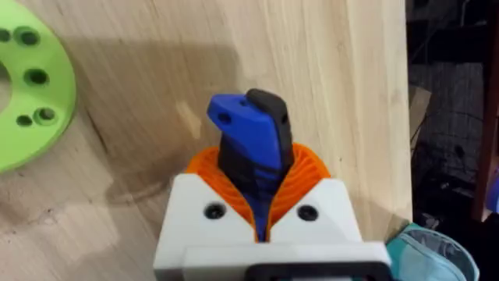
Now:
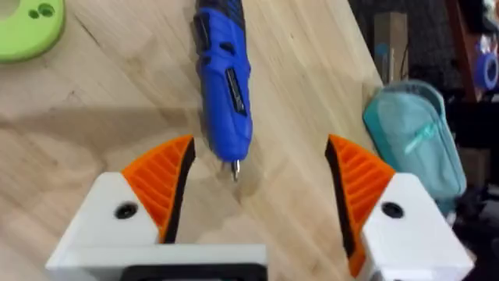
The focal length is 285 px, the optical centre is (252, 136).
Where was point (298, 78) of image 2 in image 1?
hidden
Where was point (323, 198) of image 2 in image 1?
hidden
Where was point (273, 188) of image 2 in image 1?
hidden
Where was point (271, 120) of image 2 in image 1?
hidden
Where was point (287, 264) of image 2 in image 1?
out of view
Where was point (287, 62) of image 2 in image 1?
hidden
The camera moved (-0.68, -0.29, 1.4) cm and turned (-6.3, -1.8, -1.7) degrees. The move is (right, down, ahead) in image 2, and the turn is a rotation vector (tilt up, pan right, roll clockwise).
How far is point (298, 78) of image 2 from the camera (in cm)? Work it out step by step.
Same point in image 1: hidden, so can't triangulate
Depth ≈ 22.5 cm
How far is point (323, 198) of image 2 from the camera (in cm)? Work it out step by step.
Same point in image 1: hidden, so can't triangulate
Depth ≈ 29.3 cm
